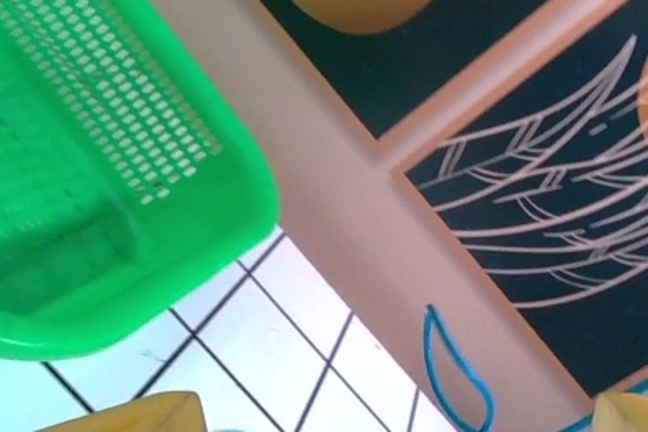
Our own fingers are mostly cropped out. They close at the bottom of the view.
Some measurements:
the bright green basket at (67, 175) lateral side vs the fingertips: left
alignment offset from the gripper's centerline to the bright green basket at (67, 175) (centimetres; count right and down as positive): [-21.2, 10.7]
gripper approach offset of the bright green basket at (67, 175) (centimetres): 30.8
